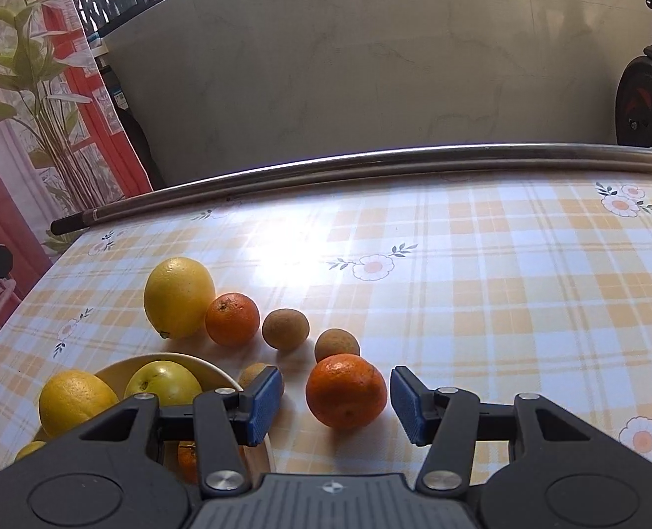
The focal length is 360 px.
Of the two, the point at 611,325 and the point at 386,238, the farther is the point at 386,238.
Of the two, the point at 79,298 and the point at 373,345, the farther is the point at 79,298.
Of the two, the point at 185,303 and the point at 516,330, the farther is the point at 185,303.
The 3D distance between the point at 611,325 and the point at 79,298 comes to 501 millimetres.
